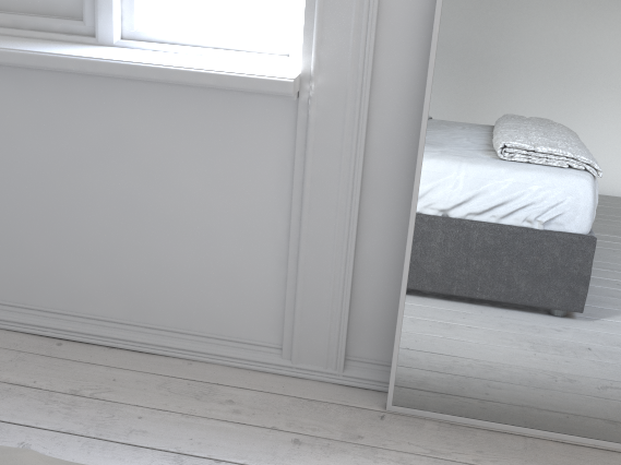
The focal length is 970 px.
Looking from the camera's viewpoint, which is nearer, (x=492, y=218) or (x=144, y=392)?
(x=492, y=218)

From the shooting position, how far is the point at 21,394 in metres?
2.45

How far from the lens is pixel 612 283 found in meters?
2.30

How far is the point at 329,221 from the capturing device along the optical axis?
2.49 m

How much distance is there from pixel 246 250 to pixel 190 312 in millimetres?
258

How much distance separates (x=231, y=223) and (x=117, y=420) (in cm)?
60

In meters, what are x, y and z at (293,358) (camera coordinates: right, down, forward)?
(-0.05, 0.35, 2.63)

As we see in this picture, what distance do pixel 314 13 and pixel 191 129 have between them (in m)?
0.44

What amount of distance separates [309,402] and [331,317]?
0.23 metres

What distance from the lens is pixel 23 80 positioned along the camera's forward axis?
2.55m

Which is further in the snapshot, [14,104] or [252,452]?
[14,104]

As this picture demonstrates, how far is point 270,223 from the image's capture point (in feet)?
8.34

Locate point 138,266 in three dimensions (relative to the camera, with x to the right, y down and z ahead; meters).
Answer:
(-0.48, 0.10, 2.67)

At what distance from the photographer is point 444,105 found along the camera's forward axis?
227cm

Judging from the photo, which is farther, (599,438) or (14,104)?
(14,104)

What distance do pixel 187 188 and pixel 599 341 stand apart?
1.11 metres

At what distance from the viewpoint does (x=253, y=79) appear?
2.33 meters

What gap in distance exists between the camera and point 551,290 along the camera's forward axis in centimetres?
234

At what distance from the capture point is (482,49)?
223 centimetres

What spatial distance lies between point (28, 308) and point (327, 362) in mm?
889

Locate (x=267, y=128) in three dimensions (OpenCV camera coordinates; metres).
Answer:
(-0.11, -0.26, 2.46)
